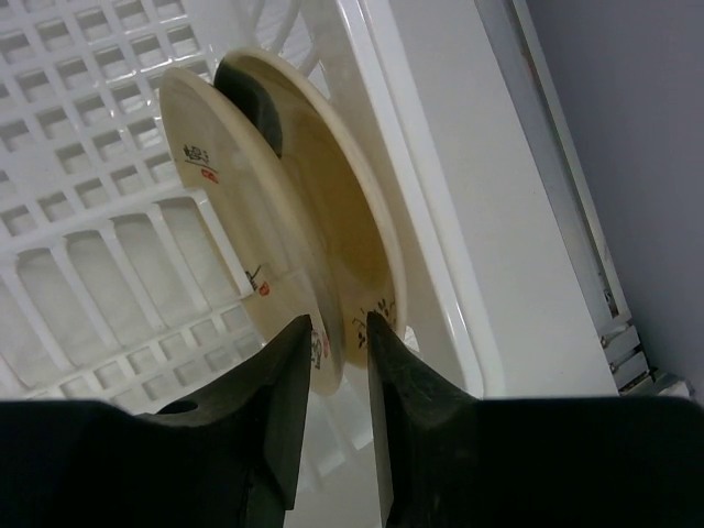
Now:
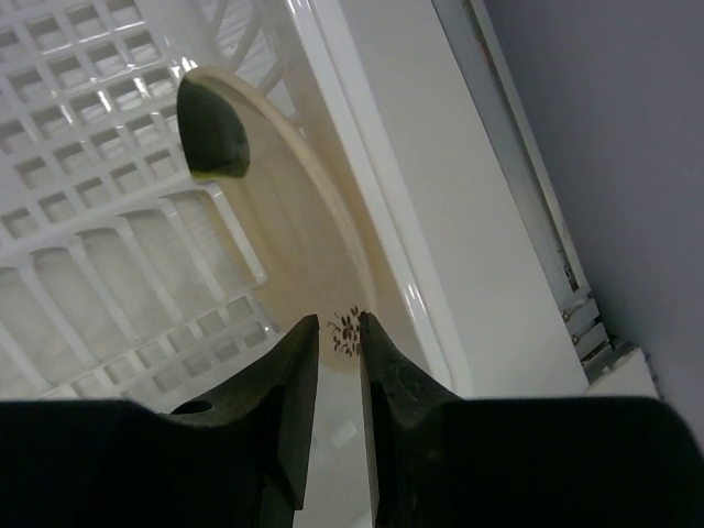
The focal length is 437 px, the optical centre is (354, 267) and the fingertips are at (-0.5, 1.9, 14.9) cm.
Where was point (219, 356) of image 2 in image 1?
[212, 365]
